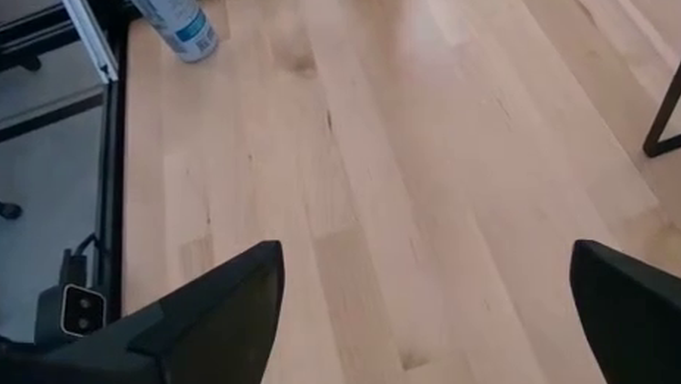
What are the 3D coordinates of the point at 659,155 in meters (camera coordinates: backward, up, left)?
(-0.378, 0.031, -0.268)

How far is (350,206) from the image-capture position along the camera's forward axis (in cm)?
43.9

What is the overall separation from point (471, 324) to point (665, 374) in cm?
29.9

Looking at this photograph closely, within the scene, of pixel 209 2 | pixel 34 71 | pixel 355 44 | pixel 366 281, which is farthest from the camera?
pixel 34 71

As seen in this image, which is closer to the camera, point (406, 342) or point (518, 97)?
point (406, 342)

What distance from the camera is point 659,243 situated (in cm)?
34.6

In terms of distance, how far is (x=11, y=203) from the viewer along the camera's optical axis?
1.73 meters

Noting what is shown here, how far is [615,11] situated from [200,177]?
1.498ft

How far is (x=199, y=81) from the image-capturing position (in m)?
0.58

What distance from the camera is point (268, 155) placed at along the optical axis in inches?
19.50

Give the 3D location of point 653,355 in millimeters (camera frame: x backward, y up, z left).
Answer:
(-76, -27, -53)

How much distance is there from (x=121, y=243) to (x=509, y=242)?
0.37 m

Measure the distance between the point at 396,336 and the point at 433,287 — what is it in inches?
1.89

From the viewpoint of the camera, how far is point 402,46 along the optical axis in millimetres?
516

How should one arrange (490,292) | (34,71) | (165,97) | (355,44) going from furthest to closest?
(34,71), (165,97), (355,44), (490,292)

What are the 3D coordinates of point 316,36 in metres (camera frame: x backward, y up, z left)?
(-0.562, 0.182, 0.026)

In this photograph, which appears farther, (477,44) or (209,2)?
(209,2)

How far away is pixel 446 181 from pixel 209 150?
0.26 m

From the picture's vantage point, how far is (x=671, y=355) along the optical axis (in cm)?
7.1

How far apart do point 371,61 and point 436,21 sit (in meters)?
0.09

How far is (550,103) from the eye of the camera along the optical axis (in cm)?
43.1

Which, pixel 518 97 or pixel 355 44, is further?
pixel 355 44

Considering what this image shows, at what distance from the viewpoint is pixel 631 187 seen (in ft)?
1.22
